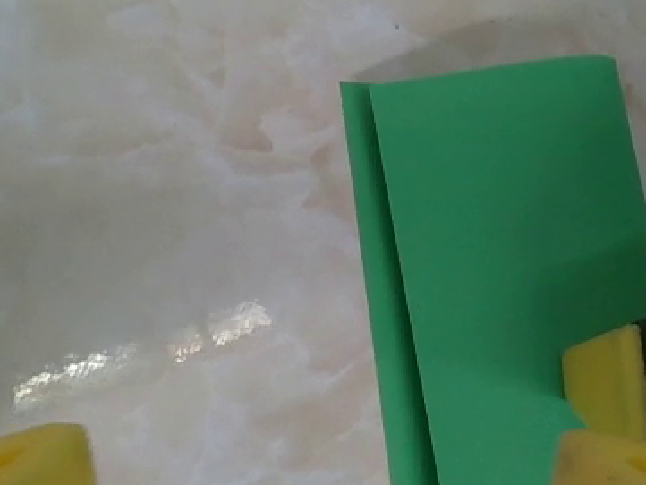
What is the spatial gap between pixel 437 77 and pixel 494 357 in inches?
3.38

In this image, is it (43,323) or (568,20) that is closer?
(43,323)

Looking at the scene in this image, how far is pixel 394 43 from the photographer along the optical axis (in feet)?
0.690

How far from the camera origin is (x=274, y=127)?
0.186m

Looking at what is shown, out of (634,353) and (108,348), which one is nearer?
(634,353)

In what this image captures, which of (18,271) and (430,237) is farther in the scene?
(430,237)

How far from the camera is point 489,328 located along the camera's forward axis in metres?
0.209

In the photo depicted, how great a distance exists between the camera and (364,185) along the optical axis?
0.648 ft

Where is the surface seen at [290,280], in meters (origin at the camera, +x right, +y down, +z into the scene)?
(-0.008, 0.009, 0.182)

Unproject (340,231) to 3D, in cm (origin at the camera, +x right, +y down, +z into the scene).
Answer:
(0.5, -0.3, 19.1)

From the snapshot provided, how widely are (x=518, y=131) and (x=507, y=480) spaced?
10.7 centimetres

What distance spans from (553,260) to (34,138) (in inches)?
6.19

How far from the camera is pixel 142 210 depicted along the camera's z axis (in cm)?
16.6

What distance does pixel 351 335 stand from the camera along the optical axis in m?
0.188

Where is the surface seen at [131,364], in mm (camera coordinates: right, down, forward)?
(-43, 27, 160)

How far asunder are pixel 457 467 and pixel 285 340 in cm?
6.2

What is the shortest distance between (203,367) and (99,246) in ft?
0.122

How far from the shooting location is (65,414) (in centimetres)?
15.2

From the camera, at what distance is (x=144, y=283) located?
0.164 metres

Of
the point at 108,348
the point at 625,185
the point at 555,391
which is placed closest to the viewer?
the point at 108,348

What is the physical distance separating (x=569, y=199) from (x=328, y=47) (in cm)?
9.6

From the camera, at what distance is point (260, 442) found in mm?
171

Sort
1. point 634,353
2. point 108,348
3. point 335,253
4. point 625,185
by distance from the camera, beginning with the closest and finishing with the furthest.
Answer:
1. point 634,353
2. point 108,348
3. point 335,253
4. point 625,185
